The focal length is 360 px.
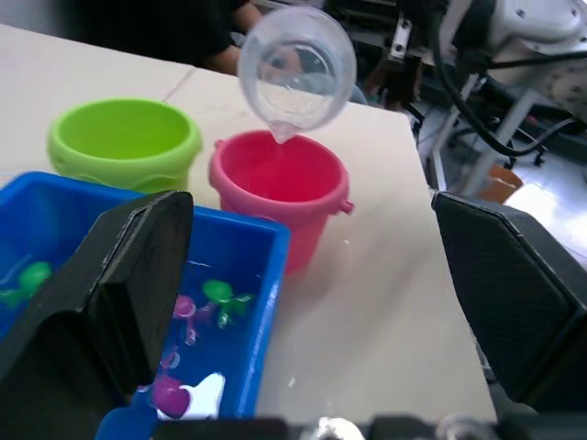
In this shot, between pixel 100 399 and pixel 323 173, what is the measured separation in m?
0.266

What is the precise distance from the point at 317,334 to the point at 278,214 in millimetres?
103

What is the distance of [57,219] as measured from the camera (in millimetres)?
262

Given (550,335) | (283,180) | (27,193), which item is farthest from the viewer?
(283,180)

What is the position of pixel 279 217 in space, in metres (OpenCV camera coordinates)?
(-0.010, -0.001, 0.259)

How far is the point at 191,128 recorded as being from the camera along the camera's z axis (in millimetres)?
298

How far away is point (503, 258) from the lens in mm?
71

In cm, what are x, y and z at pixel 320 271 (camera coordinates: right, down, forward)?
(2.5, 4.9, 33.9)

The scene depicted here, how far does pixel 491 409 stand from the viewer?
0.262 m

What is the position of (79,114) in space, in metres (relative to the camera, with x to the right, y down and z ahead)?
(-0.178, -0.088, 0.297)

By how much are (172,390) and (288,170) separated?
199 millimetres

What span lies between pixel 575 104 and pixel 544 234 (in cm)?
31.2

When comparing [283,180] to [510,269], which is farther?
[283,180]

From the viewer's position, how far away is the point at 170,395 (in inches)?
8.15

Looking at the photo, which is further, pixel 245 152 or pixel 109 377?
pixel 245 152

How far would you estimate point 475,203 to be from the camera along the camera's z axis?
8.4 cm

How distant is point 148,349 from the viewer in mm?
67

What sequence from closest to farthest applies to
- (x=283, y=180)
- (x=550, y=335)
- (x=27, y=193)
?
1. (x=550, y=335)
2. (x=27, y=193)
3. (x=283, y=180)

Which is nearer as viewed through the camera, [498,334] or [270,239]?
[498,334]

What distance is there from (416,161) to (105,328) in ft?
1.776

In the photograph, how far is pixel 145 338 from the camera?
0.215ft

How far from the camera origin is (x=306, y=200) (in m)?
0.327

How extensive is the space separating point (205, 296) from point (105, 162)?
0.119 meters
